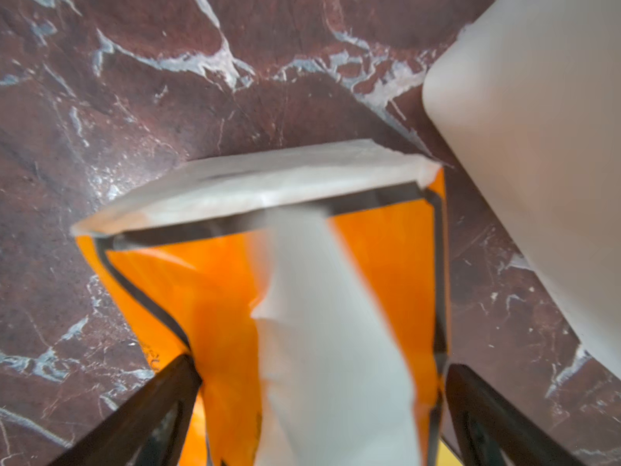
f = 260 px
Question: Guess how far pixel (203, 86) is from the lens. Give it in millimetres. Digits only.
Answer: 116

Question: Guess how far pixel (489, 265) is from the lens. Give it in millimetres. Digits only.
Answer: 144

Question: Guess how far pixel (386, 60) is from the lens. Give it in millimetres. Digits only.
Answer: 112

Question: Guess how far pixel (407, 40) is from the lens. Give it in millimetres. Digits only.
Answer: 110

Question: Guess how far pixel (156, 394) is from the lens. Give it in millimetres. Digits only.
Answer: 75

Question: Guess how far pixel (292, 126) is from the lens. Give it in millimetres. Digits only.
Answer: 121

